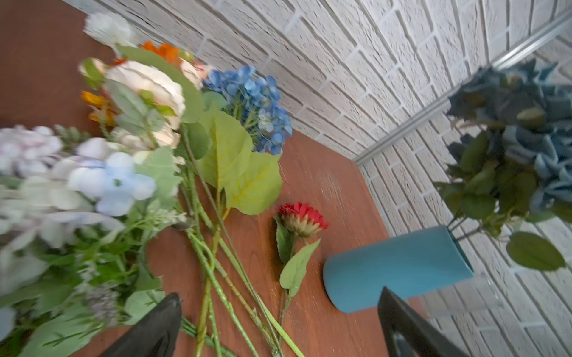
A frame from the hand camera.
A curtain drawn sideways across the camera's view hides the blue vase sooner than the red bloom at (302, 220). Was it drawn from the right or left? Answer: right
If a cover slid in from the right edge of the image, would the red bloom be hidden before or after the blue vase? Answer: after
